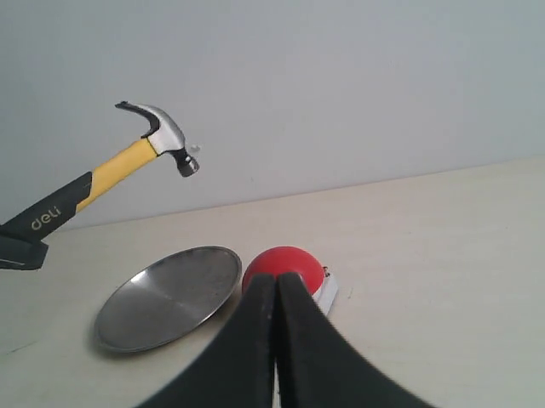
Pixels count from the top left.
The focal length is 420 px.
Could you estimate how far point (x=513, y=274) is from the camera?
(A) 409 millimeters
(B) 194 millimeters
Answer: (A) 409 millimeters
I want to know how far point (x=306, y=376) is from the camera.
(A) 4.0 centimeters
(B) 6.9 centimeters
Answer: (B) 6.9 centimeters
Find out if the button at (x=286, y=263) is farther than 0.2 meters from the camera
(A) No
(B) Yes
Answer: (B) Yes
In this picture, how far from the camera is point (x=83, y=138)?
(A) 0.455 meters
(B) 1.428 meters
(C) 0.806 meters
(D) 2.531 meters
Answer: (C) 0.806 meters
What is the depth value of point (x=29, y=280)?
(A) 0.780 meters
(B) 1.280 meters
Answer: (A) 0.780 meters
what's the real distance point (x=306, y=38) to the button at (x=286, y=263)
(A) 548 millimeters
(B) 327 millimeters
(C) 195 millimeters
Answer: (B) 327 millimeters
